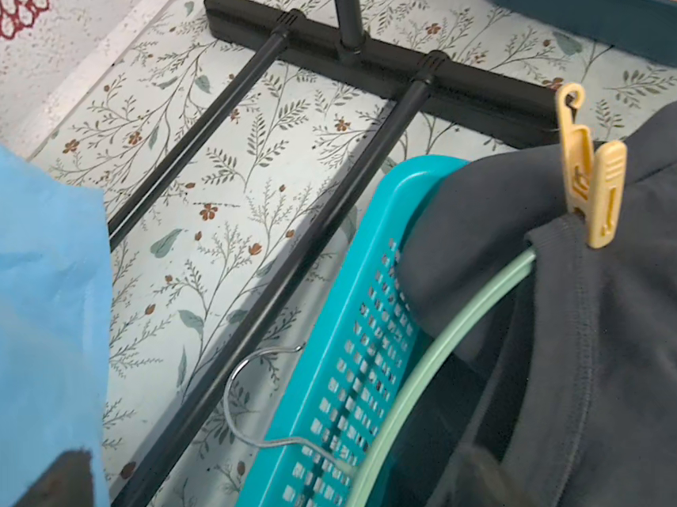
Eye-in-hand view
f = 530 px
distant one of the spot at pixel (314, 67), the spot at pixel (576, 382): the spot at pixel (314, 67)
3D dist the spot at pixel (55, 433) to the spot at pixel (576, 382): 27.7 cm
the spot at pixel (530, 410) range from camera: 24.9 cm
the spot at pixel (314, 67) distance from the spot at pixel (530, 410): 36.5 cm
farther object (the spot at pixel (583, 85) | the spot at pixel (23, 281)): the spot at pixel (583, 85)
